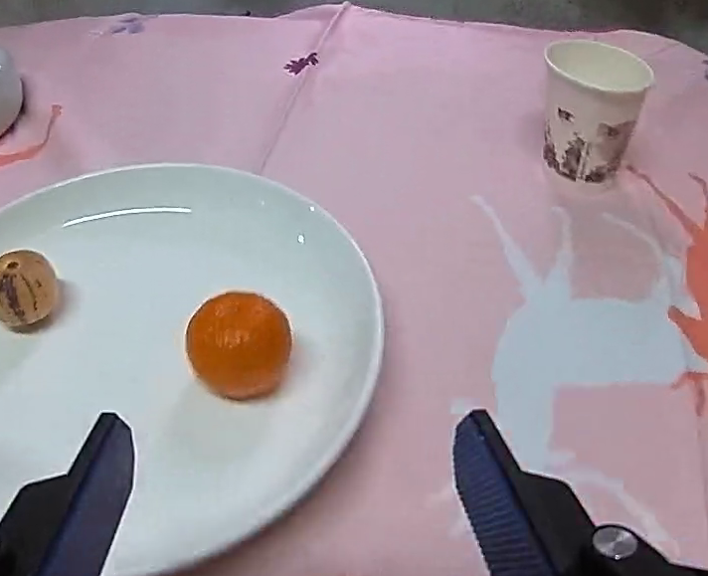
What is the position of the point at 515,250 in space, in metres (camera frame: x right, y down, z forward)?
(0.093, -0.021, 0.342)

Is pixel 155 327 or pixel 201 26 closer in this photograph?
pixel 155 327

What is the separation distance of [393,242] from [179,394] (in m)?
0.148

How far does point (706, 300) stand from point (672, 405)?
77mm

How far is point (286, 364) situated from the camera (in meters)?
0.265

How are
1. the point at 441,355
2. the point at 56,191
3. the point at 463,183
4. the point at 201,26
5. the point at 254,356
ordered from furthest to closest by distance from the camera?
the point at 201,26, the point at 463,183, the point at 56,191, the point at 441,355, the point at 254,356

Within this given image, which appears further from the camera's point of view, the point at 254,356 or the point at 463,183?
the point at 463,183

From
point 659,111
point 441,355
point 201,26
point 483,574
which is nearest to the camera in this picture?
point 483,574

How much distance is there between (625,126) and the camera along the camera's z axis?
0.343 m

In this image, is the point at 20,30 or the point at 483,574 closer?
the point at 483,574

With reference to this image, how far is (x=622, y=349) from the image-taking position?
11.33 inches

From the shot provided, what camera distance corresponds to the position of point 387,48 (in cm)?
50.7

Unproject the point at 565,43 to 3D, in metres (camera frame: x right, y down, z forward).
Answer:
(0.141, -0.158, 0.361)

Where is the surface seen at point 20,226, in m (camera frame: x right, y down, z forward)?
(-0.199, -0.036, 0.327)

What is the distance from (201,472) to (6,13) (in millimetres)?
1214

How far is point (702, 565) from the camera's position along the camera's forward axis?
207 millimetres

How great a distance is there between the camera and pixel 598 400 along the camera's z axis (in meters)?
0.270

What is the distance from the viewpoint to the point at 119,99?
1.510 ft

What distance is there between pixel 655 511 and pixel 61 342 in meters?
0.296

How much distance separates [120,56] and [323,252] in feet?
1.162

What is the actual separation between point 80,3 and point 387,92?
88.2cm

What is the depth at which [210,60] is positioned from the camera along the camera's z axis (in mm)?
505

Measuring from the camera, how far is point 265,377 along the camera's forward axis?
257 millimetres
